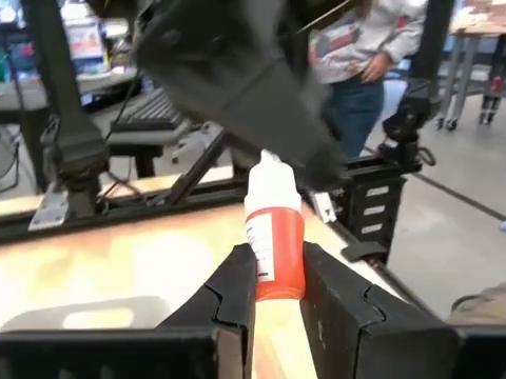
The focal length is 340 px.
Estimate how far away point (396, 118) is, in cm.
64.4
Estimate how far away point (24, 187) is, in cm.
271.4
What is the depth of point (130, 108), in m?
0.880
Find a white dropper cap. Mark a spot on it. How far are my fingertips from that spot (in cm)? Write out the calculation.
Where the fingertips would meet: at (272, 252), depth ≈ 11.0 cm
White dropper cap: at (272, 187), depth ≈ 10.5 cm
Ahead = object depth - fingertip depth = 10.5 - 11.0 = -0.5 cm
Right of the fingertips ≈ 0.0 cm
Down from the fingertips ≈ -2.1 cm
Total distance = √(ahead² + right² + down²) = √((-0.5)² + 0.0² + (-2.1)²) = 2.2 cm
